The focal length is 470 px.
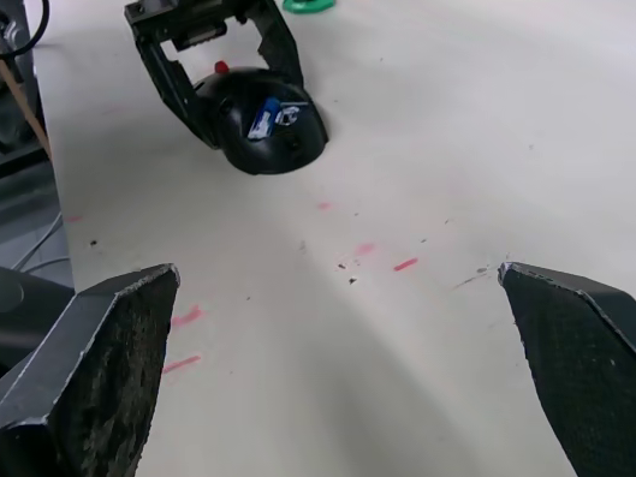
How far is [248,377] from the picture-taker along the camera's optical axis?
0.170 m

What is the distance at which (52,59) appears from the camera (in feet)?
1.312

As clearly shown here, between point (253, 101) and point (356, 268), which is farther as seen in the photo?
point (253, 101)

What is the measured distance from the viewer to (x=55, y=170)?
0.279m

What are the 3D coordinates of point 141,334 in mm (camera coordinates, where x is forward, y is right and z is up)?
(78, -30, -16)

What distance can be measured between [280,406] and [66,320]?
10.9cm

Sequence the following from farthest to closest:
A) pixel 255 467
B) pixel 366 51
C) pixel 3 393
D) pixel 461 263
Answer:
1. pixel 366 51
2. pixel 461 263
3. pixel 255 467
4. pixel 3 393

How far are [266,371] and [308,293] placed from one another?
0.127 ft

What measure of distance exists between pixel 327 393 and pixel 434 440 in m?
0.038

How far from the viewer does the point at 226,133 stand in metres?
0.262

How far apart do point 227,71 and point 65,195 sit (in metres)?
0.121

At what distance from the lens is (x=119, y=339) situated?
0.228 feet

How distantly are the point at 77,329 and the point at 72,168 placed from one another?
0.250 m

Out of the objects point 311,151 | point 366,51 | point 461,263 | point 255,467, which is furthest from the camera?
point 366,51

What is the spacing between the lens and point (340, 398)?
16.2 centimetres

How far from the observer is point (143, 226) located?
23.6cm

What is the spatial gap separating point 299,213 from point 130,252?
85mm

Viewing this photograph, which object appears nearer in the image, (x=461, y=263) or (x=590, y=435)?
(x=590, y=435)

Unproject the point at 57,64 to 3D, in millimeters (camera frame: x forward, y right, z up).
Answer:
(390, -224, 150)

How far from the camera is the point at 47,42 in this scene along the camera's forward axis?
1.396 ft

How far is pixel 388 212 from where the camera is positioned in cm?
22.6

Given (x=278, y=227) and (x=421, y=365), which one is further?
(x=278, y=227)

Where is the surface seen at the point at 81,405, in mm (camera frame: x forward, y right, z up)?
(58, -31, -22)
